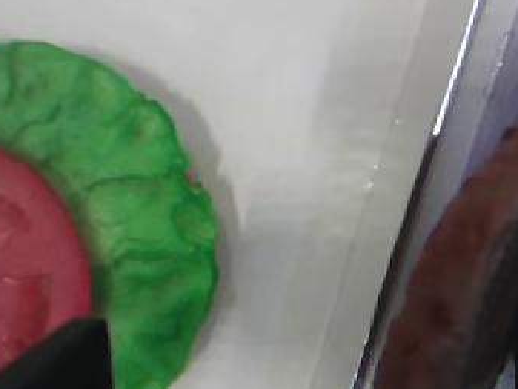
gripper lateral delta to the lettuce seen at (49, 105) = 7.2 cm left
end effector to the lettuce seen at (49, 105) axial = 9.0 cm
